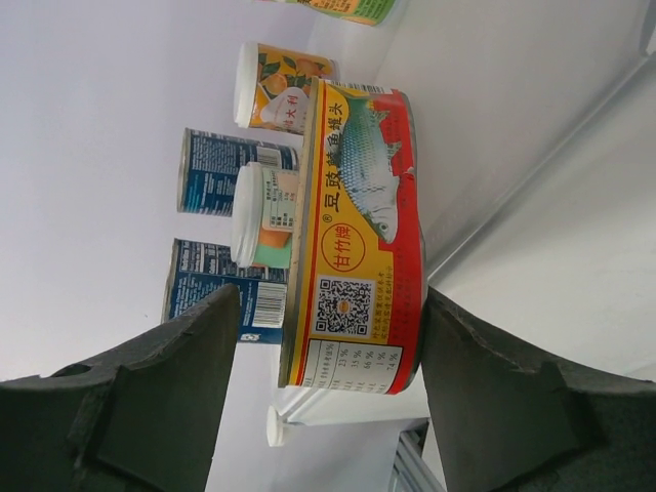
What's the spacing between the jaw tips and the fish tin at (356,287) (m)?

Roughly 0.030 m

